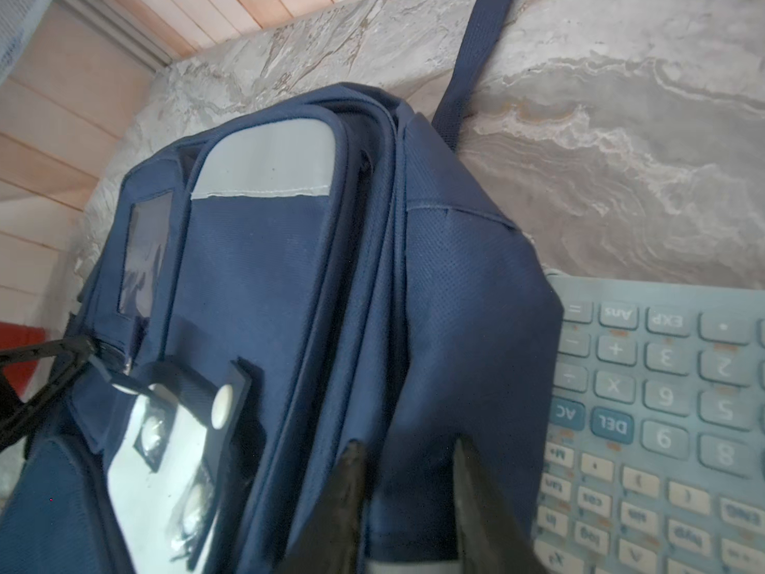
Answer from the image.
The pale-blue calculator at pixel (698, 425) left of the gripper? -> No
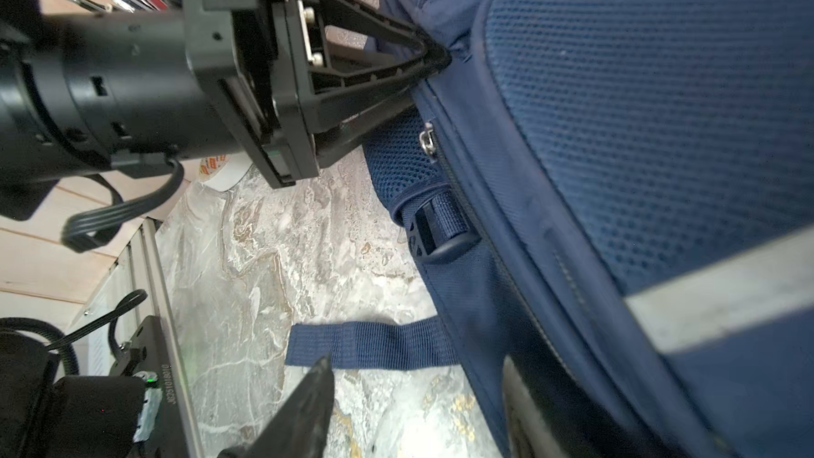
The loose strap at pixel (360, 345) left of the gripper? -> Yes
